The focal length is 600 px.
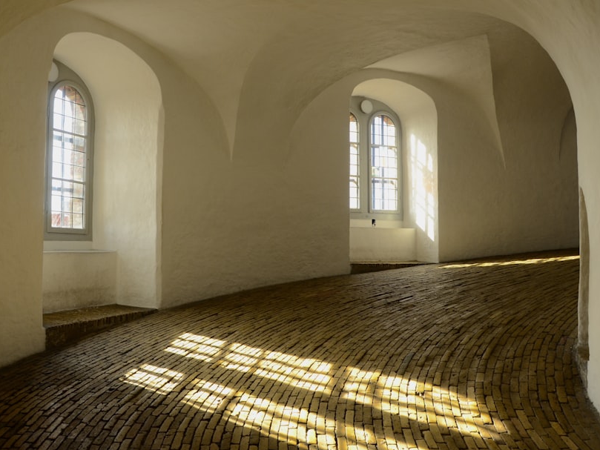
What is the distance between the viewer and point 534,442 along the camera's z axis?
147 inches

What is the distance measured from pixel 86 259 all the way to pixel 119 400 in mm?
3768

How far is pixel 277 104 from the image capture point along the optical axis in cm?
951

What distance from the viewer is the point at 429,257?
1214 cm

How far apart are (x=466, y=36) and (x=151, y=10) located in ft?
15.1

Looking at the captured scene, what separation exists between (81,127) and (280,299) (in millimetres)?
3790

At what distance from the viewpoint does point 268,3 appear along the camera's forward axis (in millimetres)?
6729

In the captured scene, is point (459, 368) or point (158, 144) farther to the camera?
point (158, 144)

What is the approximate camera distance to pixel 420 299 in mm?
7770

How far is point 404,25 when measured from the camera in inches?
309

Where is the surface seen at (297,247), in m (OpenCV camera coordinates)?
(-0.04, 0.38, 10.22)

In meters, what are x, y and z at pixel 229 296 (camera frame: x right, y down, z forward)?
(-1.06, 1.07, 9.00)

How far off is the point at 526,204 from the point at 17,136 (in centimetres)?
1034

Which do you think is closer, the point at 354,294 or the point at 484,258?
the point at 354,294

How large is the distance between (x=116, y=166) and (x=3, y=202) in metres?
3.03

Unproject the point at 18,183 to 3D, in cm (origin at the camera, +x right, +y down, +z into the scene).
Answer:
(-281, -42, 592)

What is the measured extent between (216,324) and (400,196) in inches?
268

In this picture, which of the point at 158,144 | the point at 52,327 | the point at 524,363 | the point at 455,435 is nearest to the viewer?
the point at 455,435

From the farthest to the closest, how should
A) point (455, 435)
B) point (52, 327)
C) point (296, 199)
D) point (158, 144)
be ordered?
point (296, 199) > point (158, 144) > point (52, 327) > point (455, 435)

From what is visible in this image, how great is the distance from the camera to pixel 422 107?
1223cm

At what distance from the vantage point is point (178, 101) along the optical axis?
27.6 feet

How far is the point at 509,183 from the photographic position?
12713 mm
